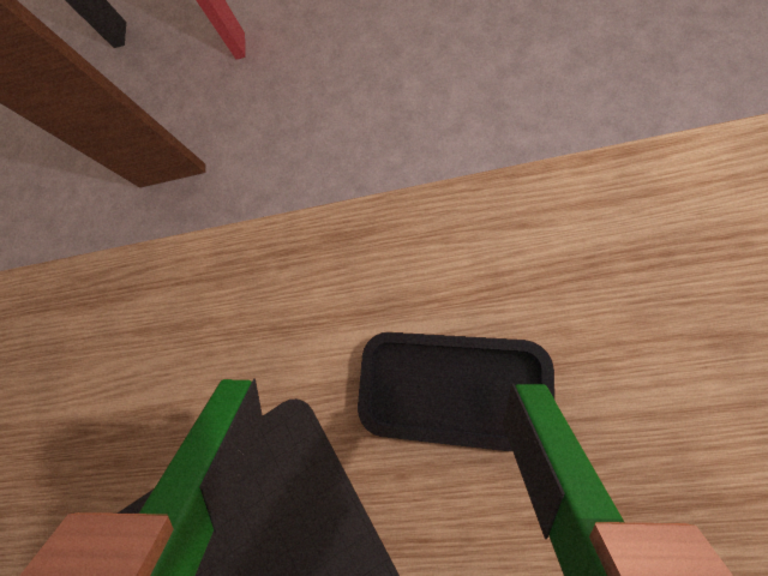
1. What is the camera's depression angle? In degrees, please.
73°
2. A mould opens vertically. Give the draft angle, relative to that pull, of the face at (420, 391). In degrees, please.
90°
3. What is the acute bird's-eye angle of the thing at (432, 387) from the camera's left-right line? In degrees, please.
4°
